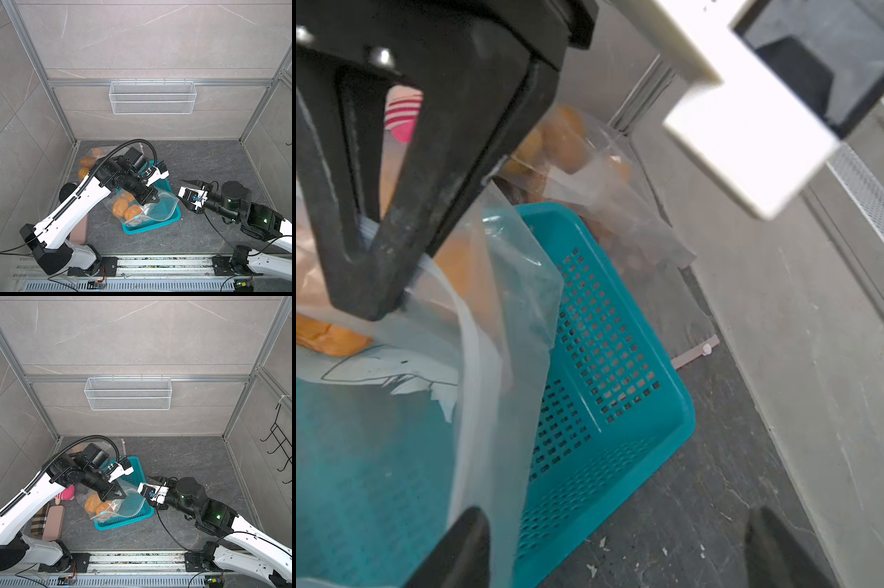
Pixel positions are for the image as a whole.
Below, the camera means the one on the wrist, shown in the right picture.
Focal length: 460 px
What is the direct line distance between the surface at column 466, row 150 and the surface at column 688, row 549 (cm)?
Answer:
Somewhere around 49.7 centimeters.
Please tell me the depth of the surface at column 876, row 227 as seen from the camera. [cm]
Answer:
Roughly 47.8 centimeters from the viewpoint.
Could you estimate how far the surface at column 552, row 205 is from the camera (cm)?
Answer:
About 49.8 centimeters from the camera.
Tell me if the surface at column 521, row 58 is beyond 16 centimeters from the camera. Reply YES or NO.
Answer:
NO
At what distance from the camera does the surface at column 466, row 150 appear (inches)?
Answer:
4.3 inches from the camera.
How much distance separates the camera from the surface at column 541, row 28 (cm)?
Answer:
Approximately 11.1 centimeters.
